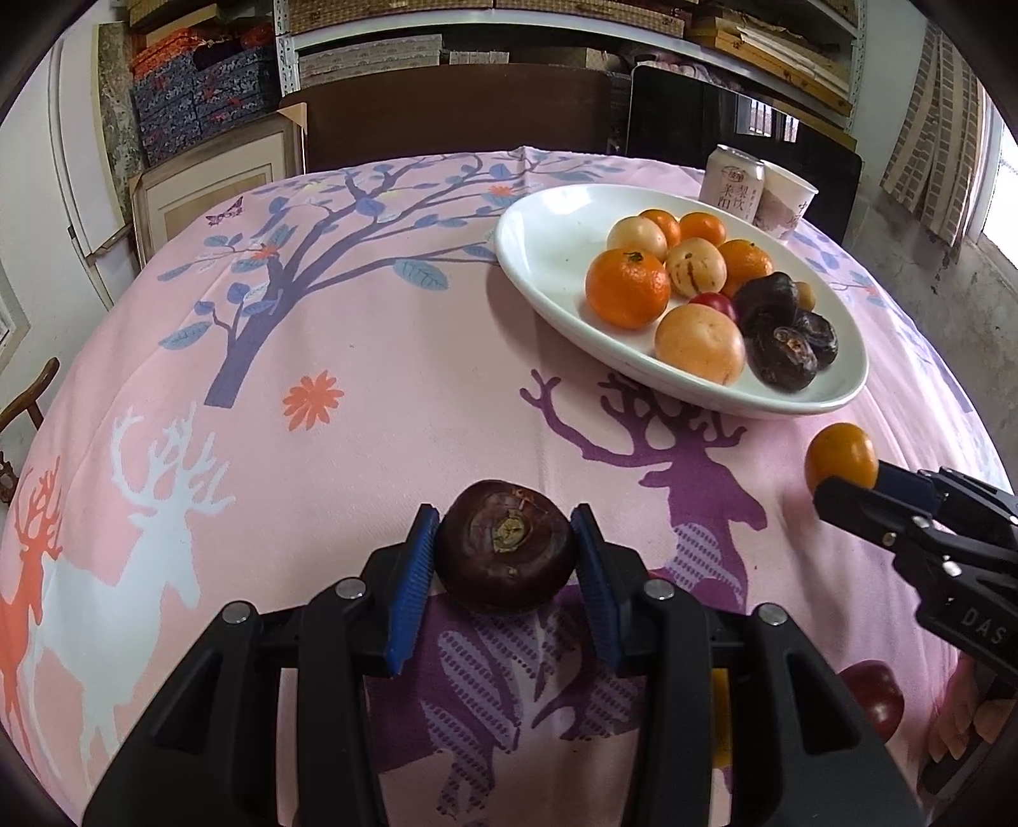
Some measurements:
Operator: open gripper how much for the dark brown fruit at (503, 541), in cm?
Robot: 3.9 cm
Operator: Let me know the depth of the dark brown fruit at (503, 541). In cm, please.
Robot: 10.3 cm
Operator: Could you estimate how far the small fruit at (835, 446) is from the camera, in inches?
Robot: 4.6 in
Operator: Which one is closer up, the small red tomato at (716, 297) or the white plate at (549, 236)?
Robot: The small red tomato
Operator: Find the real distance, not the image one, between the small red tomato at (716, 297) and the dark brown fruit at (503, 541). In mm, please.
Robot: 167 mm
